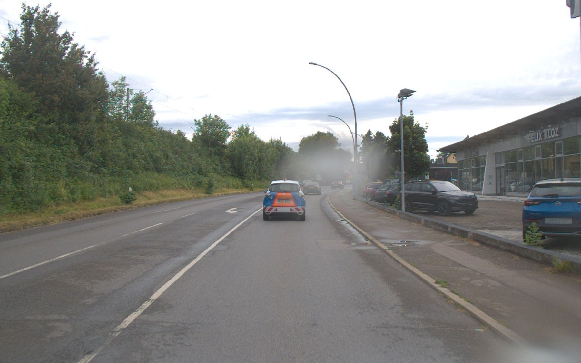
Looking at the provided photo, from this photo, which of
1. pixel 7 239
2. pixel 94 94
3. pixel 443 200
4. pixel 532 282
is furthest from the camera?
pixel 94 94

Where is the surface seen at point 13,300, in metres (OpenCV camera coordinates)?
(-3.46, 1.42, 6.51)

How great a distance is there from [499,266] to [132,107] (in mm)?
35122

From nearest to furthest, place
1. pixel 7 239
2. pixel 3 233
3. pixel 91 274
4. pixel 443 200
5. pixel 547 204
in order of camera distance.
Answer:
pixel 91 274
pixel 547 204
pixel 7 239
pixel 3 233
pixel 443 200

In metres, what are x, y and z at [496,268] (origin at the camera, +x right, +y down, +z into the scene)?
(3.43, 1.38, 8.67)

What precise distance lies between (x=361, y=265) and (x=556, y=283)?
3312 mm

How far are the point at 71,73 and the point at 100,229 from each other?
590 inches

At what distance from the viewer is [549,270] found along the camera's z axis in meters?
8.26

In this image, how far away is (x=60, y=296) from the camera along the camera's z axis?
6848mm

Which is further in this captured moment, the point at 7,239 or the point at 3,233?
the point at 3,233

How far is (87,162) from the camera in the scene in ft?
89.3

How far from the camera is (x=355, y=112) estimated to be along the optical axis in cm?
3898

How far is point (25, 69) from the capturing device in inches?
1069

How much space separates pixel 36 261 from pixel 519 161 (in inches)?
1471

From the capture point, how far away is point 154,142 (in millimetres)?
43768

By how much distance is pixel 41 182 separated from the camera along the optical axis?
22424mm

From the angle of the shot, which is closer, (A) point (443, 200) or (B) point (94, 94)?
(A) point (443, 200)

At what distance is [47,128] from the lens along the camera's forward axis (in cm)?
2532

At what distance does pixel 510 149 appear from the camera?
42.1m

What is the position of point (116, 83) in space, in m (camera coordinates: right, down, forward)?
(-13.13, -7.07, 39.40)

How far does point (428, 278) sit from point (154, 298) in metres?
4.18

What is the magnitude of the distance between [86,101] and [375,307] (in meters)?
26.9

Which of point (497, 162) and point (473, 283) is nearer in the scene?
point (473, 283)
